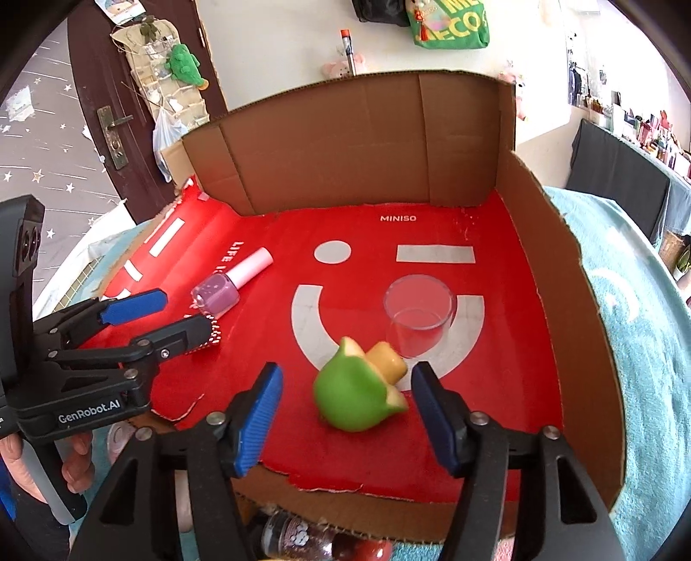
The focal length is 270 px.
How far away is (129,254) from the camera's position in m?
0.206

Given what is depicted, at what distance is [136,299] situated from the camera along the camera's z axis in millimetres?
158

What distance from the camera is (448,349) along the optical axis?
0.495 ft

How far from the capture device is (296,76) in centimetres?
90.6

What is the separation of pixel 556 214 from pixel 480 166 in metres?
0.131

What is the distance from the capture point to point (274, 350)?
172 mm

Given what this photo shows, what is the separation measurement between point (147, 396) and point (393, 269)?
7.24 inches

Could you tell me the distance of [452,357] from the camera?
0.482 ft

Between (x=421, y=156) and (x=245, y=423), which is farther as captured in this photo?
(x=421, y=156)

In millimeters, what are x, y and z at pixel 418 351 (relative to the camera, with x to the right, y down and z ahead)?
(42, 30, 148)

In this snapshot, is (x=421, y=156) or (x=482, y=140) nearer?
(x=482, y=140)

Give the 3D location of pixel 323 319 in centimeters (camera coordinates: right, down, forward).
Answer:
(-1.6, 1.3, 18.2)

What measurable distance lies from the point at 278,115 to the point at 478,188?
20.9 centimetres

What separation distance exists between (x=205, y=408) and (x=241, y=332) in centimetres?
6.3

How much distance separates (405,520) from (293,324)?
0.465ft

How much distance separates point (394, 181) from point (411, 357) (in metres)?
0.177

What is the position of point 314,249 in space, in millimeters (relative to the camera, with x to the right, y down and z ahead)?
(-29, -46, 238)

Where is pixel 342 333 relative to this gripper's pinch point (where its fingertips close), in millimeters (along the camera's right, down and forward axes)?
(-3, -14, 43)

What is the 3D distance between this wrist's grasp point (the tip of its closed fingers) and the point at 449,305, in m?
0.064

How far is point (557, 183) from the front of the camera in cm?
100.6

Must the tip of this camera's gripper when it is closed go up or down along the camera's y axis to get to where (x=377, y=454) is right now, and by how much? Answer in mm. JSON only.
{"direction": "down", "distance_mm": 43}

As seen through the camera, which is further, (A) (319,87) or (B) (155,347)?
(A) (319,87)

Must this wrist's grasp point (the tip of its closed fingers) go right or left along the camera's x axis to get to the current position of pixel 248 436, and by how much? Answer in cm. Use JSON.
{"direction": "left", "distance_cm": 3.2}

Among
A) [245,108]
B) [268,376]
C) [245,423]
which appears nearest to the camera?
[245,423]

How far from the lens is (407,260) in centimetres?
21.0

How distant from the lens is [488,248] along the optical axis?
0.196 m

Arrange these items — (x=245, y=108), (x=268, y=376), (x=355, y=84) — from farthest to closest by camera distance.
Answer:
(x=245, y=108) → (x=355, y=84) → (x=268, y=376)
